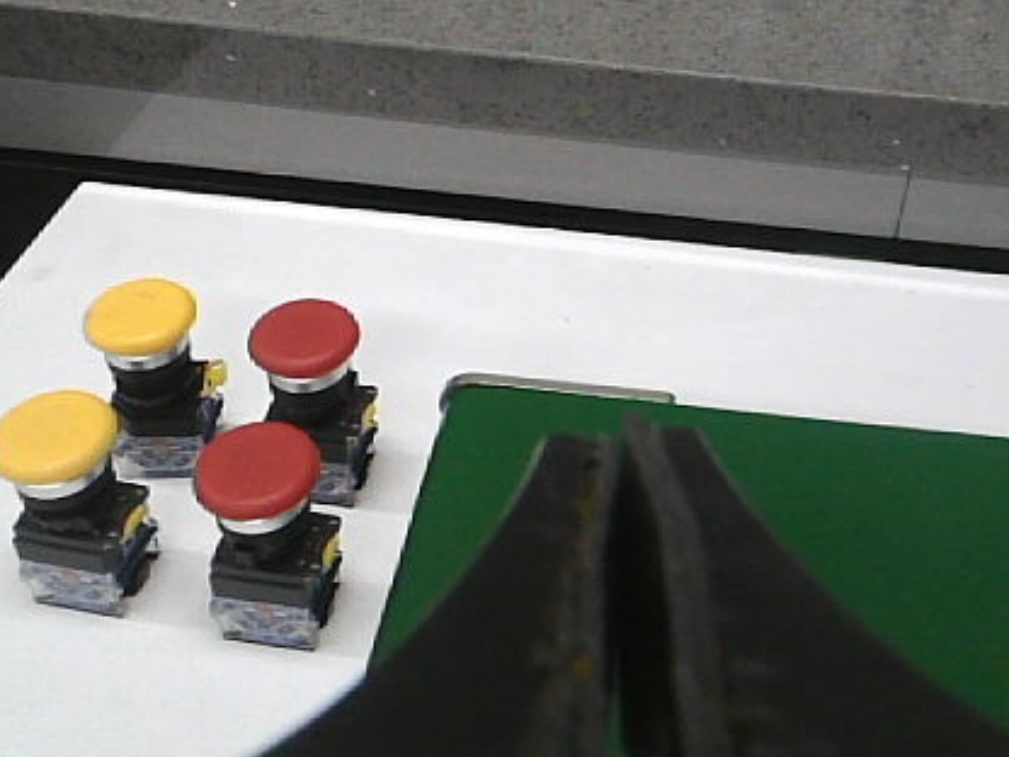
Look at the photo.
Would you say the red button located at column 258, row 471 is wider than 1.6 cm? yes
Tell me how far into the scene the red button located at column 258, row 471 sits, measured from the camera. 36.7 cm
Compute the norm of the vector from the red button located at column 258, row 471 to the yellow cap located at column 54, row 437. 6.6 cm
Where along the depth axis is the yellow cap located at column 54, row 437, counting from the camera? 37.3 cm
